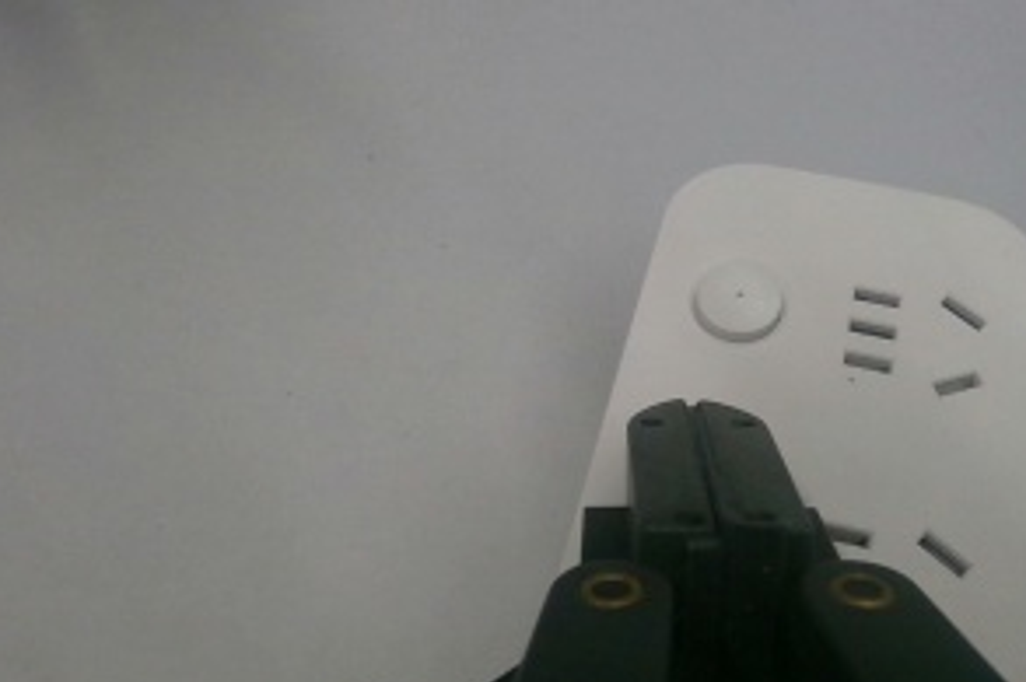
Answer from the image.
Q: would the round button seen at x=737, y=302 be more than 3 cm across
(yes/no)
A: no
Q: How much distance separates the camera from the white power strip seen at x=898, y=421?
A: 11.8 cm
